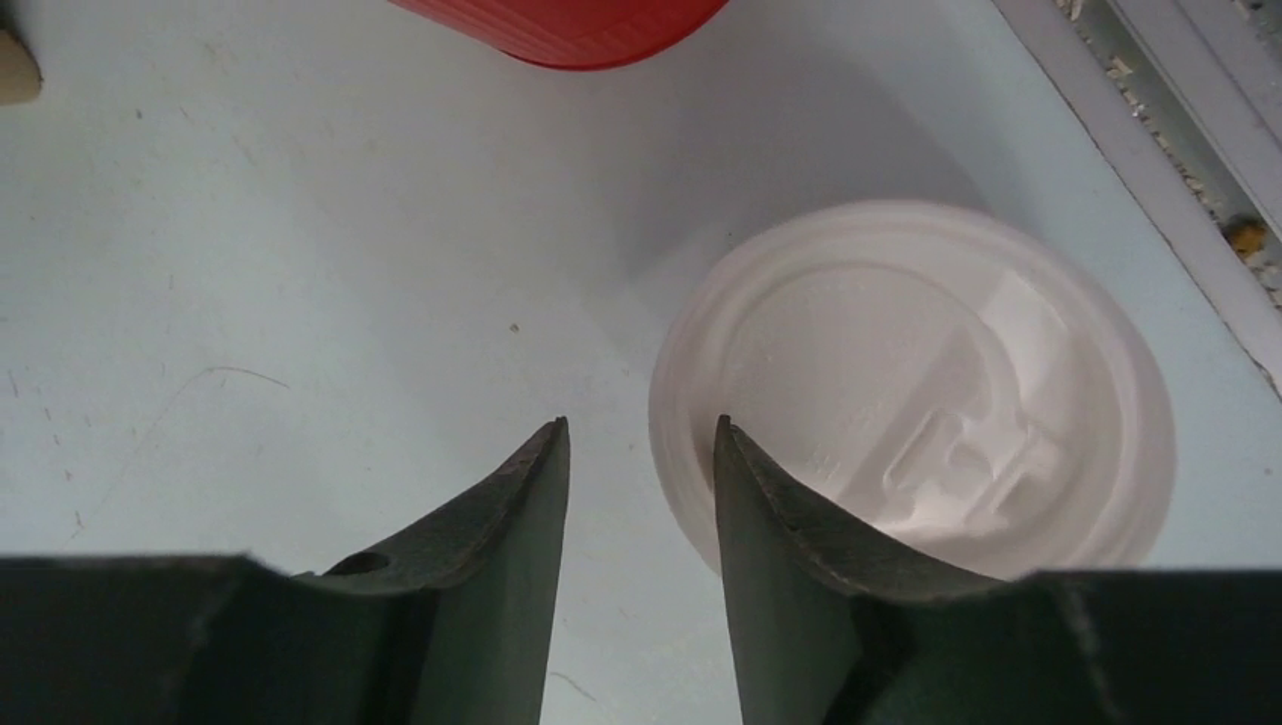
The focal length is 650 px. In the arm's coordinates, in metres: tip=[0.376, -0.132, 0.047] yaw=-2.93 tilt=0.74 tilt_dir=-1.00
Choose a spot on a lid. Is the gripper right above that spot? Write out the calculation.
Lid: at (922, 361)
Where the gripper would land: (641, 434)
Offset right in the picture ≈ 0.060 m
Offset up in the picture ≈ 0.019 m
Picture right, in the arm's axes = (cos(yaw), sin(yaw)) = (cos(-2.93), sin(-2.93)) = (-0.978, -0.210)
Picture up, in the arm's axes = (-sin(yaw), cos(yaw)) = (0.210, -0.978)
Move = offset right × picture right + offset up × picture up = 0.060 × (-0.978, -0.210) + 0.019 × (0.210, -0.978) = (-0.055, -0.031) m
Target = tip + move = (0.376, -0.132) + (-0.055, -0.031) = (0.321, -0.163) m
Length of the move = √((-0.055)² + (-0.031)²) = 0.063 m
Lined up (within 0.02 m)? 0.063 ≥ 0.02, so no
